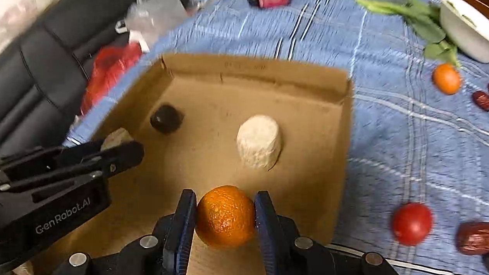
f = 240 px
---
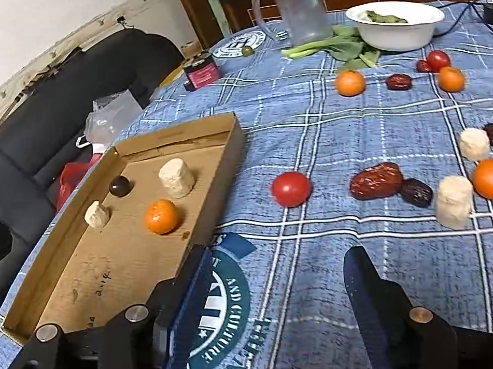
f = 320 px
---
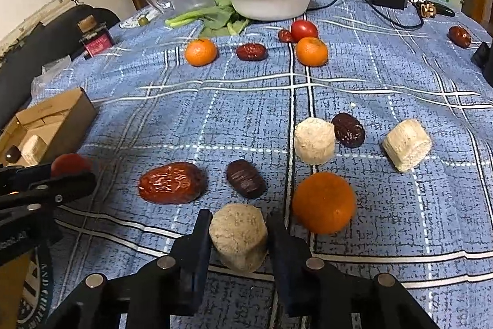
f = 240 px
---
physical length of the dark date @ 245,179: 27 mm
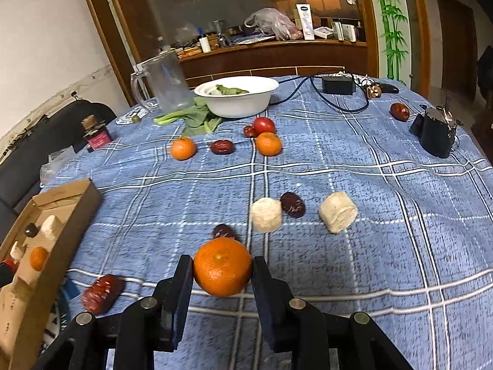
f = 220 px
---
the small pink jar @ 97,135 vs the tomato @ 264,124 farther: the small pink jar
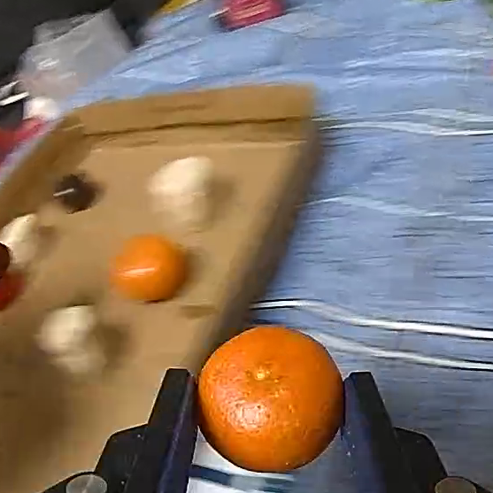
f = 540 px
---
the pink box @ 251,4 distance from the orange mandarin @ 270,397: 450 mm
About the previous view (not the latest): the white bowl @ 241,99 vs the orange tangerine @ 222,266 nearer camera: the orange tangerine
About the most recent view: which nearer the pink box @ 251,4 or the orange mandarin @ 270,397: the orange mandarin
